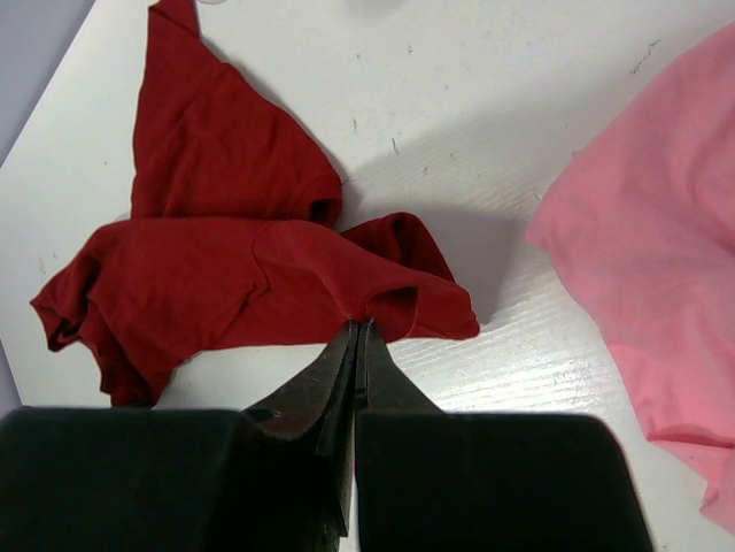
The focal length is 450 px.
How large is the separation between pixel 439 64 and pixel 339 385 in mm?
255

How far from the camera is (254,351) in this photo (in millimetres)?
421

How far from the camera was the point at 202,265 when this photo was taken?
414mm

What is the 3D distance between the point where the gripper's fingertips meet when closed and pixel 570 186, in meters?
0.134

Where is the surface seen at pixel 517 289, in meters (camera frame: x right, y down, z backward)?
(0.087, 0.010, -0.281)

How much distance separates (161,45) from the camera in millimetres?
417

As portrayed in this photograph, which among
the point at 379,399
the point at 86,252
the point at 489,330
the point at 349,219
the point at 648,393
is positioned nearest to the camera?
the point at 379,399

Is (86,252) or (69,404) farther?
(69,404)

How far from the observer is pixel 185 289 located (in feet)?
1.424

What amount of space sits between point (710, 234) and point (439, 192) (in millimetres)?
151

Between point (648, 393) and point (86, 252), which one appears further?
point (86, 252)

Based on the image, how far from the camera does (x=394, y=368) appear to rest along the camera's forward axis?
0.100 meters

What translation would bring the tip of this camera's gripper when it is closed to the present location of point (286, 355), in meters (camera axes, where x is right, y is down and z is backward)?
(-0.074, 0.054, -0.249)

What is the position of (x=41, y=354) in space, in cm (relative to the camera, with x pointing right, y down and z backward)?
(-51.9, 12.5, -69.1)

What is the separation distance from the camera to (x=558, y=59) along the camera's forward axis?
0.250 metres

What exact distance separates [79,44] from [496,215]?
523 millimetres

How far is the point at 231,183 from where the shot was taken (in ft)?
1.301

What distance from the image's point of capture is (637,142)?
209 mm

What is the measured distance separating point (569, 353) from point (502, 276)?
6.0 centimetres

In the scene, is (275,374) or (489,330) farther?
(275,374)

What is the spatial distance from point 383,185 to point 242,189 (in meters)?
0.138

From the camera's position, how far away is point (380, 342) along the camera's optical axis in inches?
4.72

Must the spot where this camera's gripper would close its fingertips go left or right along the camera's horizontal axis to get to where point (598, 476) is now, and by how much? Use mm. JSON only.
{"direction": "right", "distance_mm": 20}

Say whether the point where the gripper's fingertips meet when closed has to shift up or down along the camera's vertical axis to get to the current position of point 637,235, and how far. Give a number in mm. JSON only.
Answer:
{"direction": "up", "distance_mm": 36}

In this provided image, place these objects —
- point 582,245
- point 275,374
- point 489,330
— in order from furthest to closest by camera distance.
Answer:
point 275,374
point 489,330
point 582,245

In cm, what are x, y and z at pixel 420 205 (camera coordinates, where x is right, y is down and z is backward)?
(3.0, -4.7, -30.8)

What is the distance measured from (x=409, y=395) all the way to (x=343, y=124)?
0.283 meters
